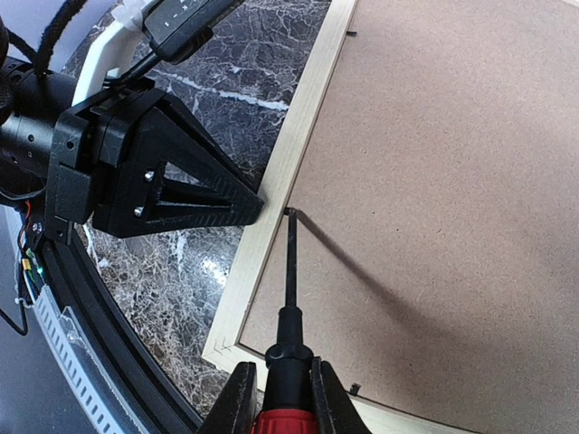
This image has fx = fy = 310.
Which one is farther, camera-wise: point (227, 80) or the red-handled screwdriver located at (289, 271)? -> Point (227, 80) sits farther back.
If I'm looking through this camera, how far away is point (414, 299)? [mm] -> Estimated at 142 millimetres.
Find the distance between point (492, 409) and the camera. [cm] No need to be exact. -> The depth is 11 centimetres.
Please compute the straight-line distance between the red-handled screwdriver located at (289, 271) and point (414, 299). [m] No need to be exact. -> About 0.07 metres.
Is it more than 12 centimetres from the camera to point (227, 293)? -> Yes
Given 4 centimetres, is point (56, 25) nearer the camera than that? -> No
